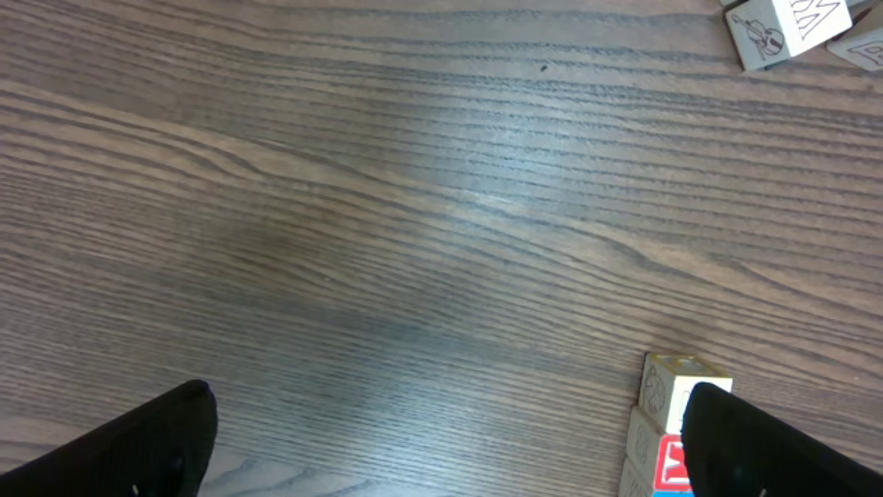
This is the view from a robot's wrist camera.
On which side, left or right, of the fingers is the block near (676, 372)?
right
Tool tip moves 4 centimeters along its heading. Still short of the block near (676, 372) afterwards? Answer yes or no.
yes
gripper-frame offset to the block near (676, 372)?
11.5 centimeters to the right, 7.7 centimeters down, 9.9 centimeters forward
